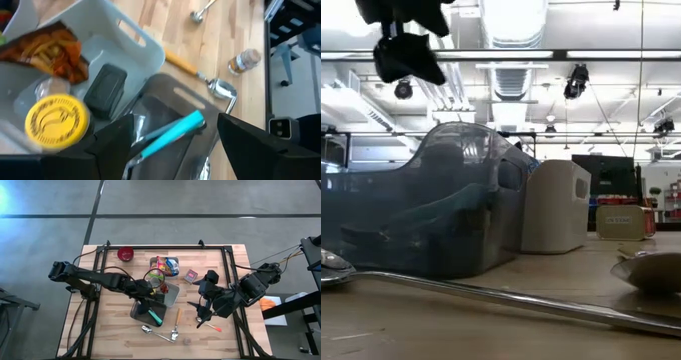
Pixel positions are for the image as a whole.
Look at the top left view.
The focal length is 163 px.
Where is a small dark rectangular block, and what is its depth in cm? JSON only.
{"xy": [105, 90], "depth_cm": 18.9}
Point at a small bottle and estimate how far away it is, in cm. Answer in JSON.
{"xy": [244, 59], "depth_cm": 32.9}
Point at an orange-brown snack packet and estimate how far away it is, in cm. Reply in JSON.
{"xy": [52, 46], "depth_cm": 18.8}
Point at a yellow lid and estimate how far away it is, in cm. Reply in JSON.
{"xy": [57, 118], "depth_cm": 14.1}
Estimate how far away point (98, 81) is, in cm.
19.0
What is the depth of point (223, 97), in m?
0.325
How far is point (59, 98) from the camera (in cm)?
14.5
